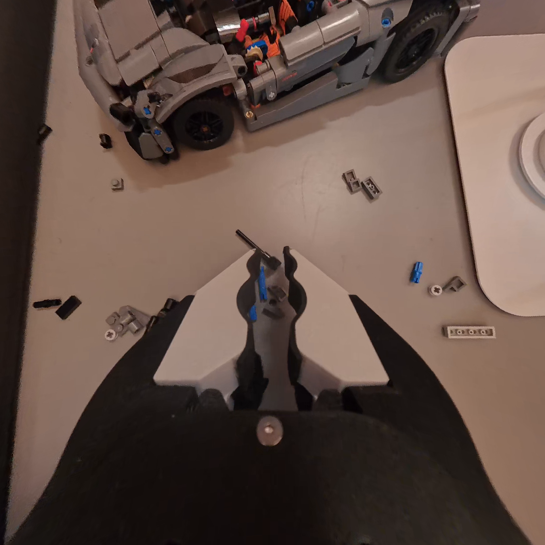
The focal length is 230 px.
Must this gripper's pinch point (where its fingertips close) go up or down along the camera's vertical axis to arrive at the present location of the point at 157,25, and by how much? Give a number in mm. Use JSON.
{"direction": "up", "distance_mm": 129}

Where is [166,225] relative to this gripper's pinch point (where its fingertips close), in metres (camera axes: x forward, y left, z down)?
(0.022, 0.081, -0.021)

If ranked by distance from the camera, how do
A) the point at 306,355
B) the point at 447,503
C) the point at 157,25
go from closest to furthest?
the point at 447,503, the point at 306,355, the point at 157,25

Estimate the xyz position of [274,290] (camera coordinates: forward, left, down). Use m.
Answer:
(0.164, -0.002, 0.013)

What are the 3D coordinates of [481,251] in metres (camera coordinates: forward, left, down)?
(0.167, -0.152, -0.015)

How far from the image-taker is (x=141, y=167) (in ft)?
0.591

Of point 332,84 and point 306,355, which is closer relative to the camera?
point 306,355

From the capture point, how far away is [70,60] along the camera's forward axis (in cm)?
19.2

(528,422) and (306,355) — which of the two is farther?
(528,422)

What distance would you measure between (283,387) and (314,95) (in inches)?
8.37

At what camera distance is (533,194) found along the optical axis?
172 millimetres

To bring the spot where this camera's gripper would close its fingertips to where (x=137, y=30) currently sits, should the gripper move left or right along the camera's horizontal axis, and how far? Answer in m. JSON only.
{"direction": "left", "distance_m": 0.081}

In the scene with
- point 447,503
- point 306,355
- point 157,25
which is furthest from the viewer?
point 157,25

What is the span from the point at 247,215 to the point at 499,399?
21.8 centimetres

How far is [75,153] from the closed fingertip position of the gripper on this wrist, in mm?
178

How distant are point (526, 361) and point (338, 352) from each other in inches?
7.23

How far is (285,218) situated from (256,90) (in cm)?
8.4

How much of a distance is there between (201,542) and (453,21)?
28.7 cm

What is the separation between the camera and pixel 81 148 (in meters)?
0.182

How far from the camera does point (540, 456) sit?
15.1 centimetres

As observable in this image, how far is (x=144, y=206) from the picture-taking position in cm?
17.6

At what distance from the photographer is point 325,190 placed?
0.177 meters

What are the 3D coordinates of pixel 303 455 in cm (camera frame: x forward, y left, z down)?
(4.6, -0.6, 3.7)

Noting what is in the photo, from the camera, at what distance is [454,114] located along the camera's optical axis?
0.181 metres

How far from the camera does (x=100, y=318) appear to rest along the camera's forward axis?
0.165 m

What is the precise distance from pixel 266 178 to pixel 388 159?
9.7 centimetres

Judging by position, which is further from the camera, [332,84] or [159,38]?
[332,84]
